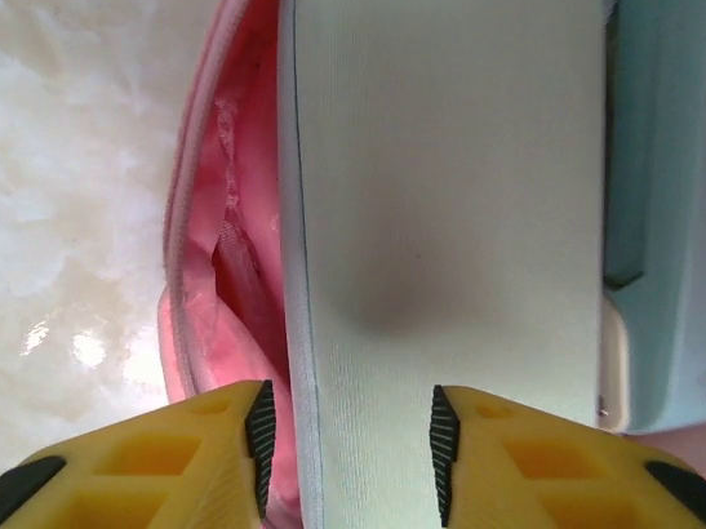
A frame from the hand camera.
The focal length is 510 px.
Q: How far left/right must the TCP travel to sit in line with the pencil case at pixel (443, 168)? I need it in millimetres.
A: right by 20 millimetres
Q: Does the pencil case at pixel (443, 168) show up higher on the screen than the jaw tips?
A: yes
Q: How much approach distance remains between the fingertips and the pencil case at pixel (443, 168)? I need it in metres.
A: 0.041 metres
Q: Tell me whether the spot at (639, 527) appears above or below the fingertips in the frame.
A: below
